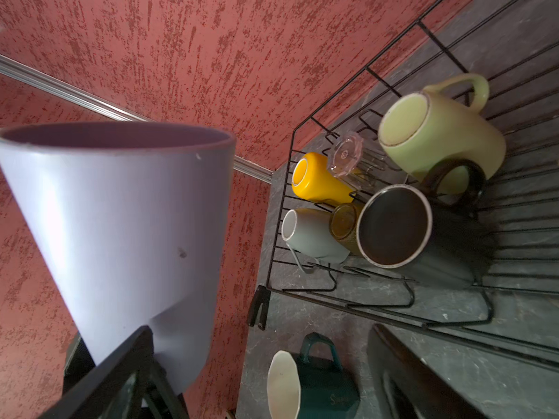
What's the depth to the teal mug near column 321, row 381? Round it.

0.32 metres

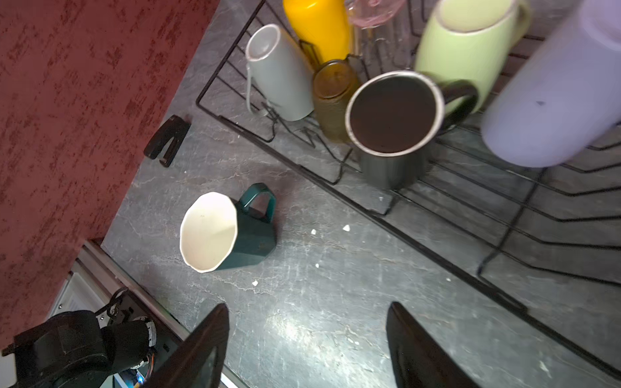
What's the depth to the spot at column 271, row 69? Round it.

0.27 metres

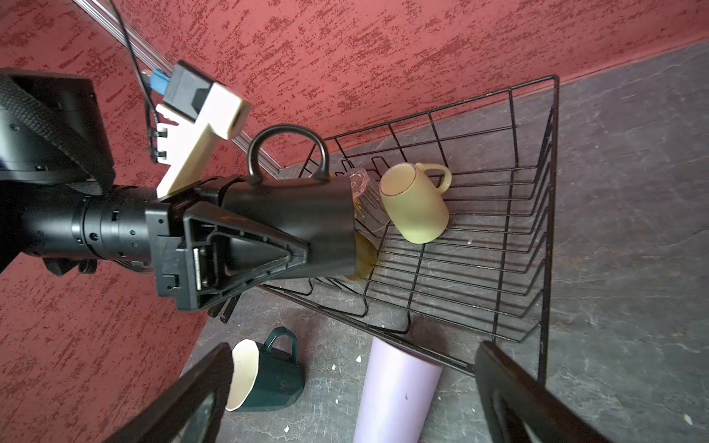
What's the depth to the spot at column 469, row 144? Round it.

0.47 metres

